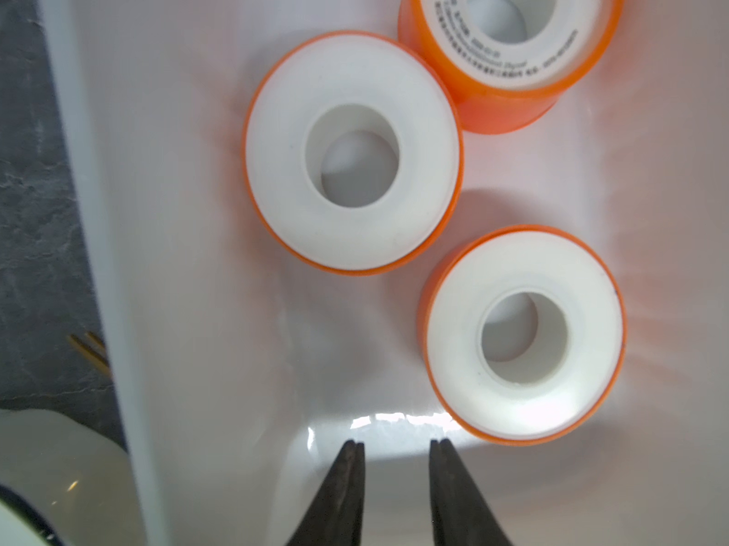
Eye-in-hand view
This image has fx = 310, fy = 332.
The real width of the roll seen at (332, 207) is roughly 3 in.
